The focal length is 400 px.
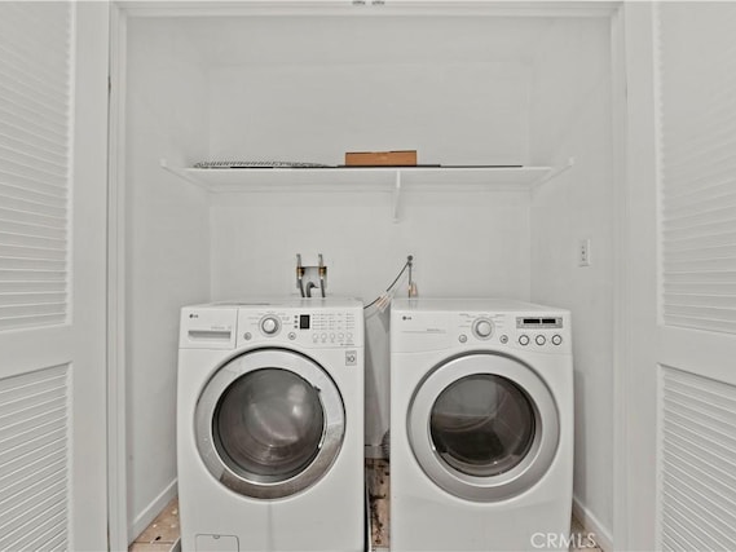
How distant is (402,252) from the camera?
2.27 m

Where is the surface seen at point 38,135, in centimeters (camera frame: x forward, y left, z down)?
(108, 88, -37)

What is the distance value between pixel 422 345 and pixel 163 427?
121 cm

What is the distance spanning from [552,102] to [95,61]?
1876 millimetres

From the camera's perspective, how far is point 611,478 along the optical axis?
142cm

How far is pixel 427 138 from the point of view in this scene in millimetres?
2293

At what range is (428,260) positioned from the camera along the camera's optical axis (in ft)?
7.46

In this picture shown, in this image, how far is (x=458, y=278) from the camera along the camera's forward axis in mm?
2272

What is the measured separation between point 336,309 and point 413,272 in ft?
2.94

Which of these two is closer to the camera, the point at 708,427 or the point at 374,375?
the point at 708,427

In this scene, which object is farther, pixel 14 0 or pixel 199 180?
pixel 199 180

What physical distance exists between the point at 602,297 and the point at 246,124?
202 centimetres

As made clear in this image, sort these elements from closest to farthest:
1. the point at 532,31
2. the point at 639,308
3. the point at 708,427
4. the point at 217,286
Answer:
1. the point at 708,427
2. the point at 639,308
3. the point at 532,31
4. the point at 217,286

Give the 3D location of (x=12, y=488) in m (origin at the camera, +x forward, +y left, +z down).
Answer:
(1.02, 0.89, 0.53)

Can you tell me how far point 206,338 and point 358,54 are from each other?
1685 mm

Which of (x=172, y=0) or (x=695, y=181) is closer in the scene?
(x=695, y=181)

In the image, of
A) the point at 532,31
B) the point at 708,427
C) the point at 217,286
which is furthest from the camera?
the point at 217,286

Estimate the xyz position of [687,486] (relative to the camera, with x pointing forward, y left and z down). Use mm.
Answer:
(1067, -861, 568)

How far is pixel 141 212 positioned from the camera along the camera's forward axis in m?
1.61

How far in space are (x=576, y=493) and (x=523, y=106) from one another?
1978 mm

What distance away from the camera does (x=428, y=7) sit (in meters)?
1.33

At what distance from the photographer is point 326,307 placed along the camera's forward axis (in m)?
1.50

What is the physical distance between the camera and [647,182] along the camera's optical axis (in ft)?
3.86
